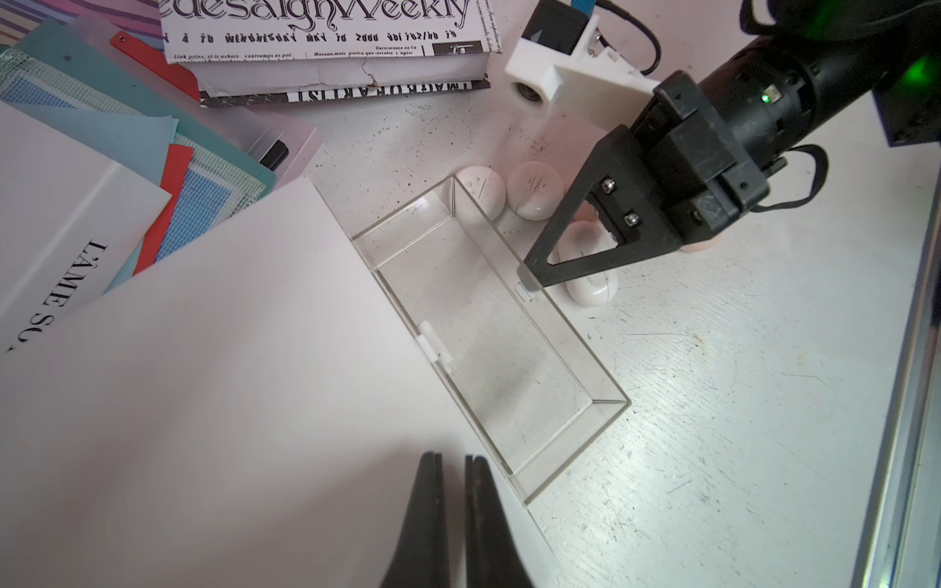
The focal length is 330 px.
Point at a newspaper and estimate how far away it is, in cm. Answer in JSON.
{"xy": [210, 29], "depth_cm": 23.5}
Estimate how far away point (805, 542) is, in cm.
22.4
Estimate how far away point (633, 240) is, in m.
0.179
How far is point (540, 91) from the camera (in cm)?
18.8
